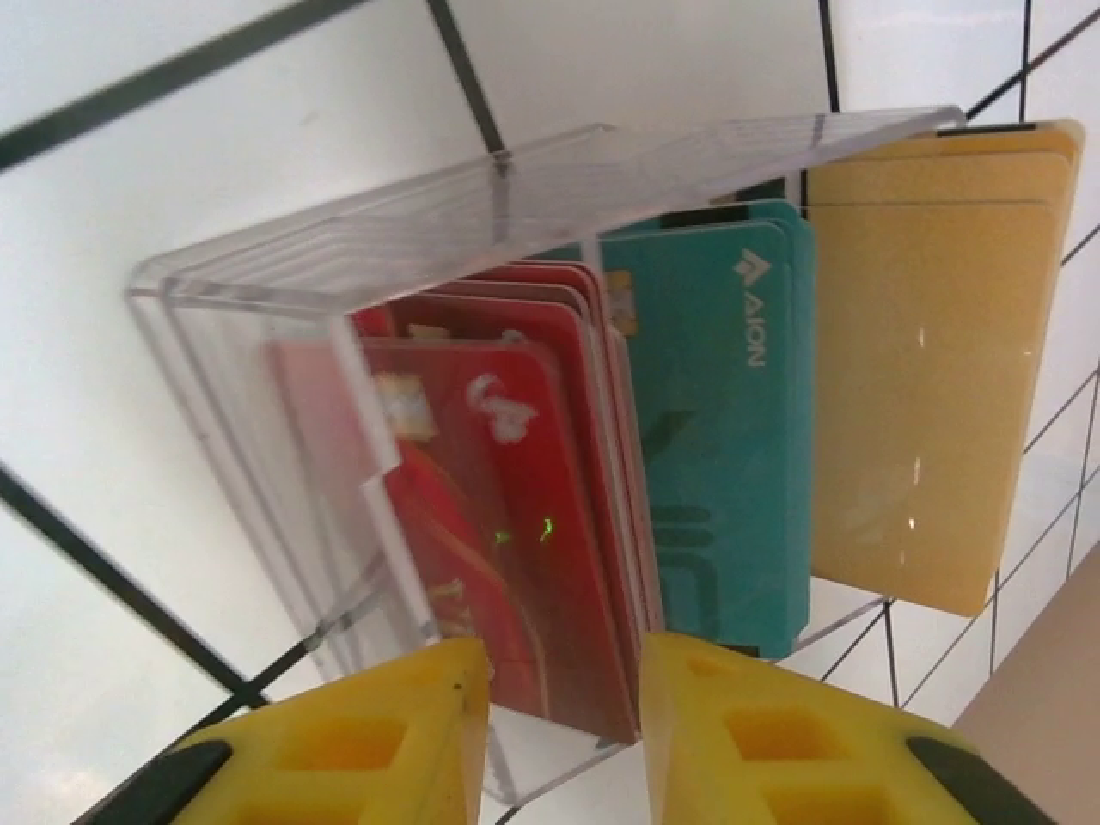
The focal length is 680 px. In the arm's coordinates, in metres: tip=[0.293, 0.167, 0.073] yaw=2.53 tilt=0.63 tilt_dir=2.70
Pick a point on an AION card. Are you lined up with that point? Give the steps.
AION card: at (722, 432)
Going straight down, the gripper lands at: (384, 501)
Offset right in the image ≈ 0.039 m
Offset up in the image ≈ 0.023 m
Image right, in the arm's axes = (cos(yaw), sin(yaw)) = (cos(2.53), sin(2.53)) = (-0.819, 0.574)
Image up, in the arm's axes = (-sin(yaw), cos(yaw)) = (-0.574, -0.819)
Move = offset right * image right + offset up * image up = 0.039 * (-0.819, 0.574) + 0.023 * (-0.574, -0.819) = (-0.045, 0.004) m
Target = tip + move = (0.293, 0.167) + (-0.045, 0.004) = (0.248, 0.171) m
Distance to move = sqrt((-0.045)^2 + 0.004^2) = 0.045 m
Lined up (within 0.02 m)? 0.045 >= 0.02, so no
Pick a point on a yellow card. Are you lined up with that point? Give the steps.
Yellow card: at (928, 380)
Going straight down, the gripper lands at: (384, 501)
Offset right in the image ≈ 0.076 m
Offset up in the image ≈ 0.028 m
Image right, in the arm's axes = (cos(yaw), sin(yaw)) = (cos(2.53), sin(2.53)) = (-0.819, 0.574)
Image up, in the arm's axes = (-sin(yaw), cos(yaw)) = (-0.574, -0.819)
Move = offset right * image right + offset up * image up = 0.076 * (-0.819, 0.574) + 0.028 * (-0.574, -0.819) = (-0.078, 0.021) m
Target = tip + move = (0.293, 0.167) + (-0.078, 0.021) = (0.215, 0.188) m
Distance to move = sqrt((-0.078)^2 + 0.021^2) = 0.081 m
Lined up (within 0.02 m)? 0.081 >= 0.02, so no
